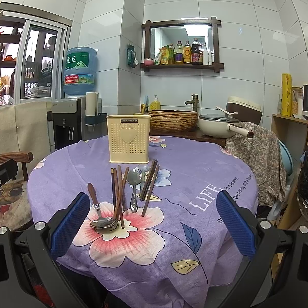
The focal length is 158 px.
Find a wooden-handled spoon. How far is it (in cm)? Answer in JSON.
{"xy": [98, 212], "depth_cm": 27.1}
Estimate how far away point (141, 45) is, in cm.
135.9
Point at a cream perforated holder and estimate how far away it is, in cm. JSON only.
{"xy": [128, 139], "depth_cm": 50.1}
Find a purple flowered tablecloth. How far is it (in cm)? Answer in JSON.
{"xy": [192, 180], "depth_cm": 39.8}
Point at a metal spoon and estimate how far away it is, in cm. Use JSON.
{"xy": [134, 183], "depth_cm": 38.5}
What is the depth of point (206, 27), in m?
1.115
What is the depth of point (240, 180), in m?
0.389
